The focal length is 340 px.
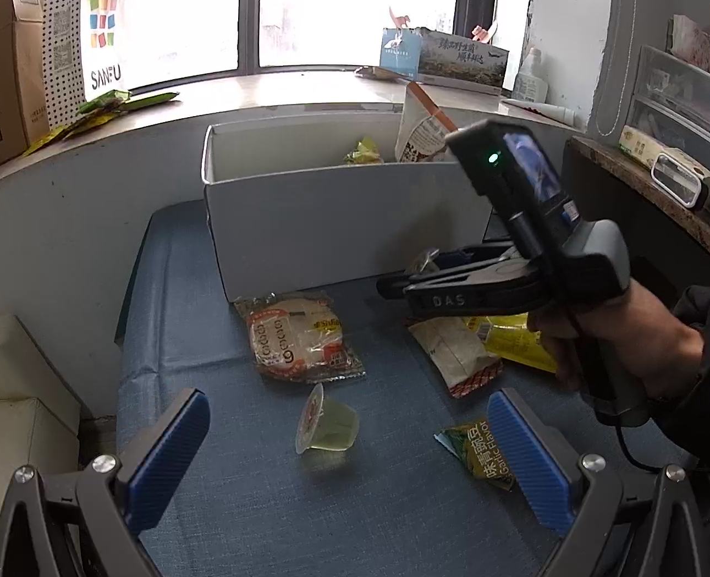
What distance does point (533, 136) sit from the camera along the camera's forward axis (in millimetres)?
193

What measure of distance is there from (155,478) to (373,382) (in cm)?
19.9

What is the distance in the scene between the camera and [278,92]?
0.512m

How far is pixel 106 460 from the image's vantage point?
6.2 cm

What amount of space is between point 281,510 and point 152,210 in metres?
0.454

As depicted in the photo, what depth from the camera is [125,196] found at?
40.6 centimetres

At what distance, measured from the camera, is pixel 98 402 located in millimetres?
645

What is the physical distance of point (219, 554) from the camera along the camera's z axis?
144 mm

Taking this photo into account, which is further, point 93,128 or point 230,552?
point 93,128

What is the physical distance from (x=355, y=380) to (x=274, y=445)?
79mm

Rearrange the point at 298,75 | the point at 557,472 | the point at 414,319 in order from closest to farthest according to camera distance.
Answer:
the point at 557,472 → the point at 414,319 → the point at 298,75

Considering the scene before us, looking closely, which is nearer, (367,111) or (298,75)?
(367,111)

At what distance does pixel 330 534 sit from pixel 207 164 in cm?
31.6

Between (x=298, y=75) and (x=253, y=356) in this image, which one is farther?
(x=298, y=75)

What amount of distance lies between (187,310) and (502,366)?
0.288 m

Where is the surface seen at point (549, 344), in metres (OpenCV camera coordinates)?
(0.127, 0.036, 0.192)

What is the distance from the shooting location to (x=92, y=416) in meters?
0.667

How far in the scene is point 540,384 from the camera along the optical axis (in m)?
0.255

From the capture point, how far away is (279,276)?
0.304 metres

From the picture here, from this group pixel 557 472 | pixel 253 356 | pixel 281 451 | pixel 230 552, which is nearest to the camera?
pixel 557 472

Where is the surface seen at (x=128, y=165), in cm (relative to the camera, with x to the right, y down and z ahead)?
(-32.3, -17.7, 38.1)

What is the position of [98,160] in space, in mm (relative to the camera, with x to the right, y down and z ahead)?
(-364, -185, 354)

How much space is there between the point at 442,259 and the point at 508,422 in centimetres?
19.6
